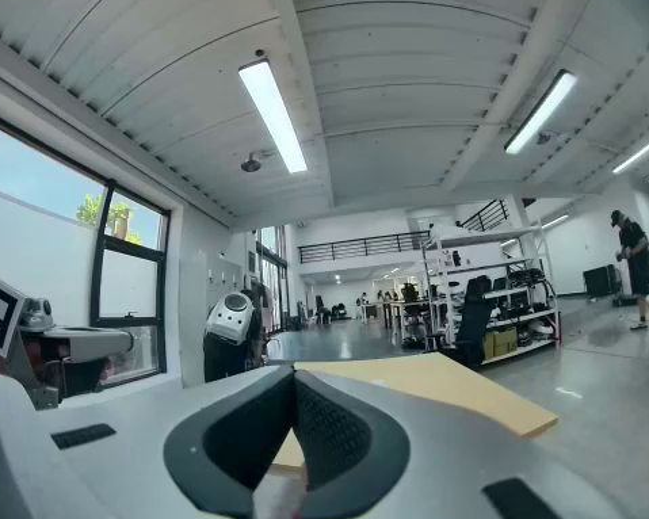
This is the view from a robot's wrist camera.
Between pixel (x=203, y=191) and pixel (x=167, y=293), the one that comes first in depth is pixel (x=167, y=293).
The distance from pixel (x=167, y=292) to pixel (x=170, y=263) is 37 centimeters.
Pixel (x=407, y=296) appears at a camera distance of 511 centimeters.
